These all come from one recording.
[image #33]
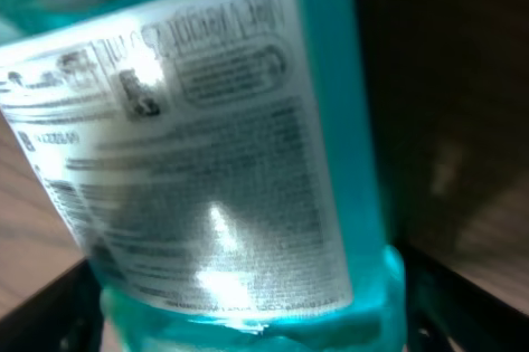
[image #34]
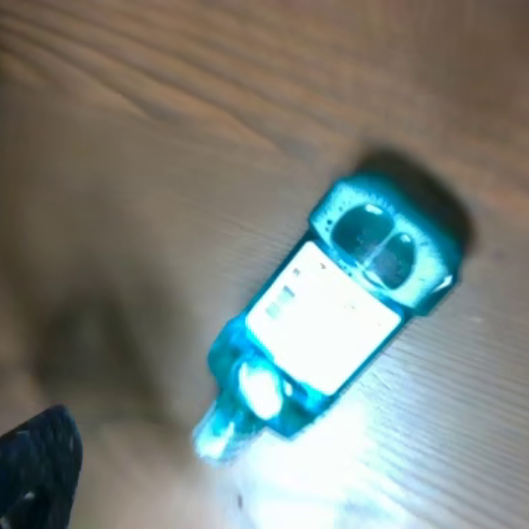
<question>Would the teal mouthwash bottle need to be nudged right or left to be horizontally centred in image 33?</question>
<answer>Right</answer>
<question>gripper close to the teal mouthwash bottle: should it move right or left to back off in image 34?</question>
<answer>Left</answer>
